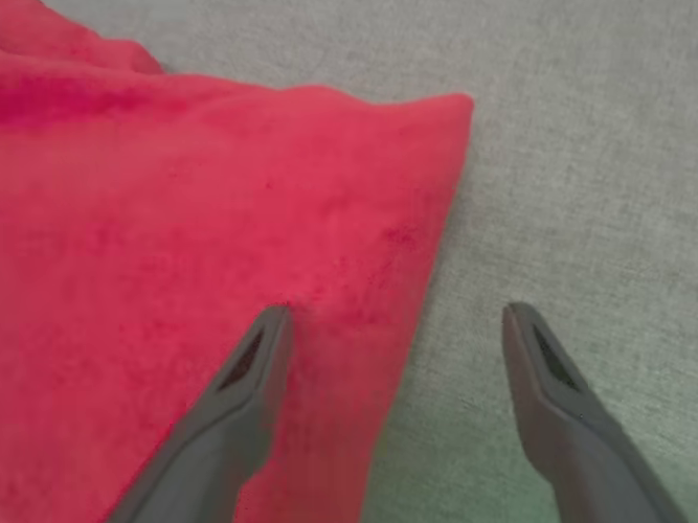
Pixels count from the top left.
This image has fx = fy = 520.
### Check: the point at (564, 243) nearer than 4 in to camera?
No.

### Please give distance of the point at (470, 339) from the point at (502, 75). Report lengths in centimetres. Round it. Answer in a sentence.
Measured in 3D, the distance from the point at (470, 339) to the point at (502, 75) is 9 cm.

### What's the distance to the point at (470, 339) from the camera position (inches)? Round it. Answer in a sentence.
The point at (470, 339) is at a depth of 6 in.

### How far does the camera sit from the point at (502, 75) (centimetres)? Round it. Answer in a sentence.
From the viewpoint of this photo, the point at (502, 75) is 17 cm away.

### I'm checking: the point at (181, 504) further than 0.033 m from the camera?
Yes.

